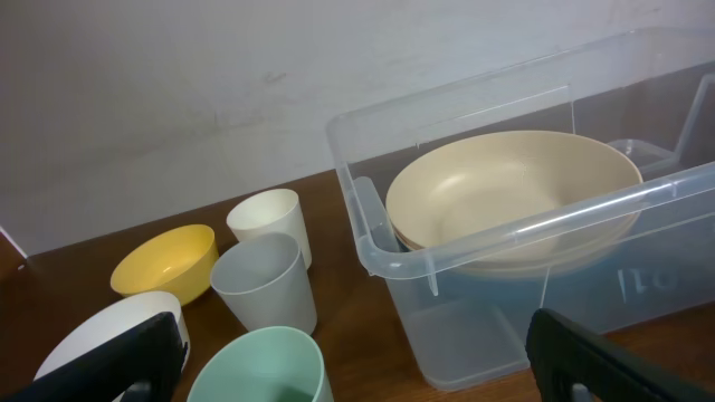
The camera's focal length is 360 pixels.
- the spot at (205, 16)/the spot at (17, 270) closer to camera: spot at (205, 16)
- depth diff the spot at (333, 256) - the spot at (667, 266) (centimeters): 19.3
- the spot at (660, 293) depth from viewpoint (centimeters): 24.2
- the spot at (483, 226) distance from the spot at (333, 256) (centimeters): 16.9
